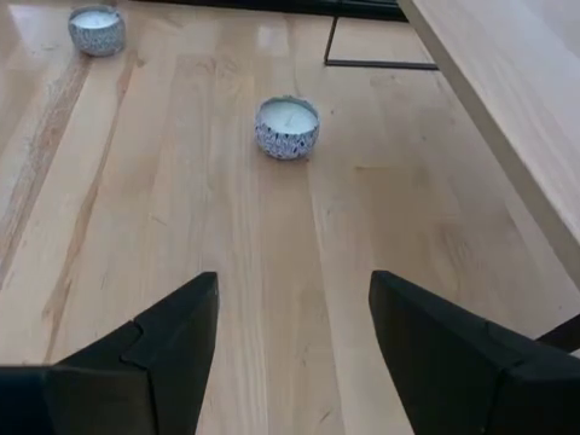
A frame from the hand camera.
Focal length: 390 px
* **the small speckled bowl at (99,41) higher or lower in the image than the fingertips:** higher
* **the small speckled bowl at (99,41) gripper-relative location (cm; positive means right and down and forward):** -19, -9, +39
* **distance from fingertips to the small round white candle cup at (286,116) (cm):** 28
